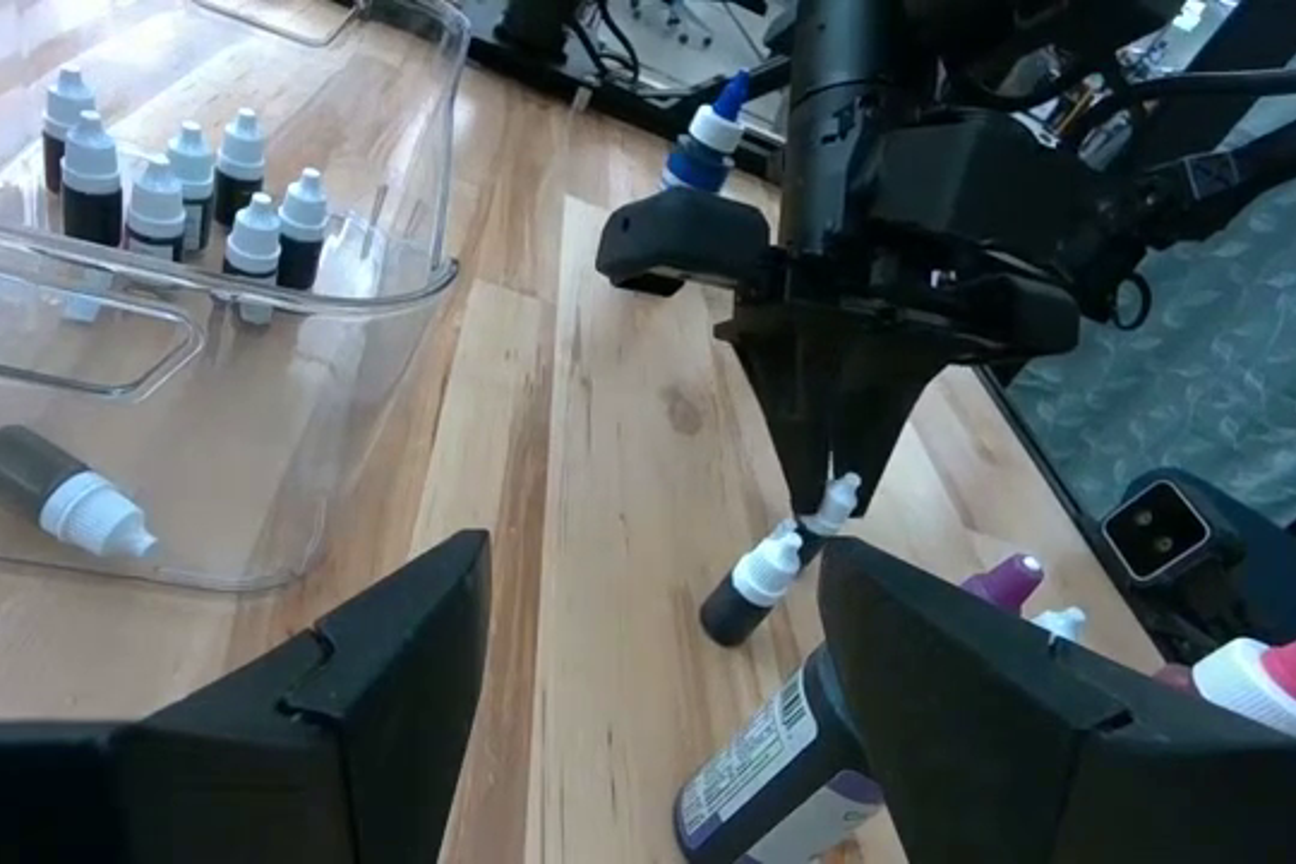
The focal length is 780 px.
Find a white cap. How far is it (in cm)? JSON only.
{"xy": [92, 517], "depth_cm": 19.1}
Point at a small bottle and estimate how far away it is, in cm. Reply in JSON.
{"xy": [22, 471], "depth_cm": 19.1}
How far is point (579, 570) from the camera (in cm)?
26.8
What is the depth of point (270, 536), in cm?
22.0
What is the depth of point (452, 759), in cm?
8.9
